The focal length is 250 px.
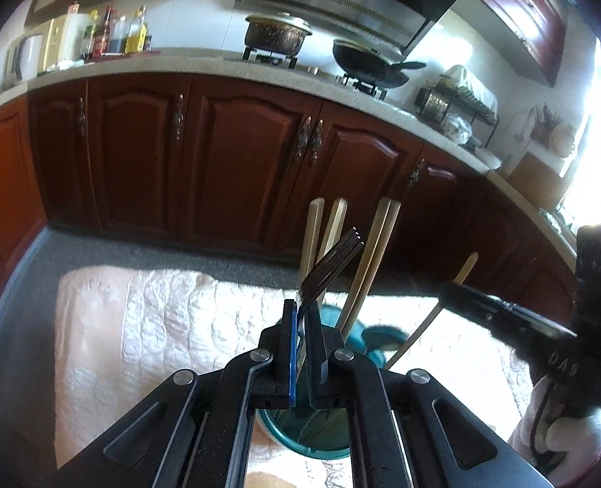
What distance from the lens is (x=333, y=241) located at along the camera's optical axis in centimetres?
16.8

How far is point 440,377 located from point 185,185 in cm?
89.9

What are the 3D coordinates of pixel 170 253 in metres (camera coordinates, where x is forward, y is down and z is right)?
(0.991, 0.042, -0.579)

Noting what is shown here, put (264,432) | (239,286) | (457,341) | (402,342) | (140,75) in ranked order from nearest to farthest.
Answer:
1. (402,342)
2. (264,432)
3. (239,286)
4. (457,341)
5. (140,75)

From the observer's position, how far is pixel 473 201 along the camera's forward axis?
896mm

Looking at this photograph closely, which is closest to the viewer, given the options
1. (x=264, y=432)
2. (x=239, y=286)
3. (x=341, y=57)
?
(x=264, y=432)

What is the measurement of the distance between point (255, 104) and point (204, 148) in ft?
0.71

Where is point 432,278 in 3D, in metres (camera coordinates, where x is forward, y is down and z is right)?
(1.128, 0.177, 0.683)

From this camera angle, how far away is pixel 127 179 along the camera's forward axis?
714mm

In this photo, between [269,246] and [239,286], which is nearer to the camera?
[239,286]

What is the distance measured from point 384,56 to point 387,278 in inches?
47.66

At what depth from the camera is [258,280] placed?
3.451 feet

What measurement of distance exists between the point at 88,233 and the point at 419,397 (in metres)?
1.30

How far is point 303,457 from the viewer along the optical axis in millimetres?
196

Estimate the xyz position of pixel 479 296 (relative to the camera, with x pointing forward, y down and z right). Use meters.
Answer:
(0.112, 0.030, 0.104)

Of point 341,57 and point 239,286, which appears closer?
point 239,286

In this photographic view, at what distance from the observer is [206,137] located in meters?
0.68

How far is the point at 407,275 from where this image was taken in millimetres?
1287

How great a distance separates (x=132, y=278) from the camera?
240 mm

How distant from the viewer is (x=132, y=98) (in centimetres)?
53.1

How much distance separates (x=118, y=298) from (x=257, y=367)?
0.808ft

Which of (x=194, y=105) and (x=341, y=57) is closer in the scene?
(x=194, y=105)

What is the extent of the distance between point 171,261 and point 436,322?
1.00m
